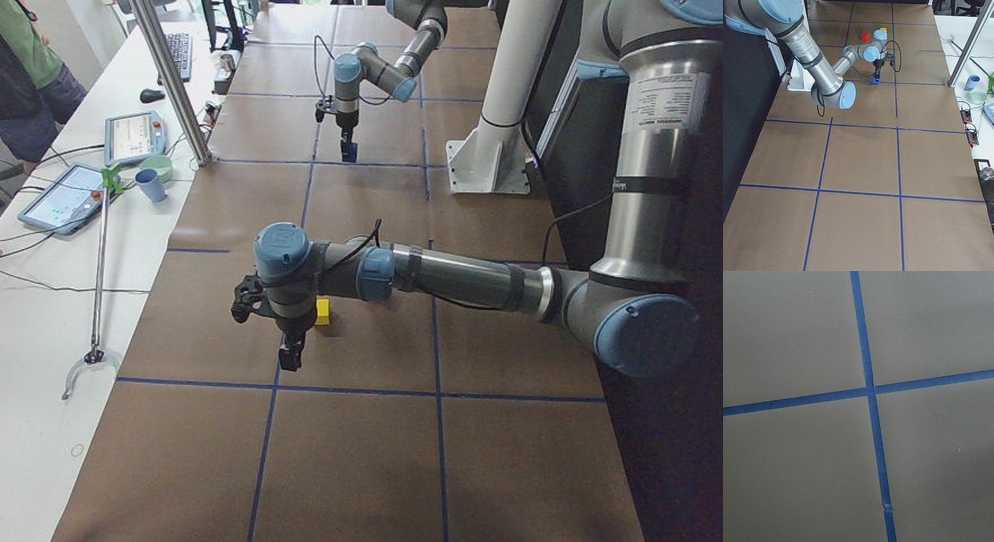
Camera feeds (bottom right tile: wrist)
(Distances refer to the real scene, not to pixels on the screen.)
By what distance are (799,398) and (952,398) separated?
6.90 inches

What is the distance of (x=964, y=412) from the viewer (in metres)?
0.377

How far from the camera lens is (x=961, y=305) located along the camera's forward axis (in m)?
0.378

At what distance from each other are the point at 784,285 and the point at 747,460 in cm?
20.6

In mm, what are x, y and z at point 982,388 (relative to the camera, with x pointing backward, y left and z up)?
(-376, -142, 21)

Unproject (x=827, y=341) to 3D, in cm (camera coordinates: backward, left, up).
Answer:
(-38.8, 3.5, 7.5)

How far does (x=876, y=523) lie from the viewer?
38.3 cm

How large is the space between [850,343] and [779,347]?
8.3 centimetres

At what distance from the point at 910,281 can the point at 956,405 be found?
0.500 ft

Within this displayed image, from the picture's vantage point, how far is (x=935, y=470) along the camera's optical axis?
0.379m

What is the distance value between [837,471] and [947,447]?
0.423ft

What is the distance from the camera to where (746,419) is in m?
0.394

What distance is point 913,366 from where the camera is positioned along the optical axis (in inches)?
15.02

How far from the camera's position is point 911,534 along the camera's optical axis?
0.380 metres

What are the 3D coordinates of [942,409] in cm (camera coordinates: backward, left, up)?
(-37.9, -9.6, -0.4)

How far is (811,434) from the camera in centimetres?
38.9

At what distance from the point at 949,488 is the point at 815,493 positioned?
15.3 centimetres

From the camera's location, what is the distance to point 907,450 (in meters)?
0.381
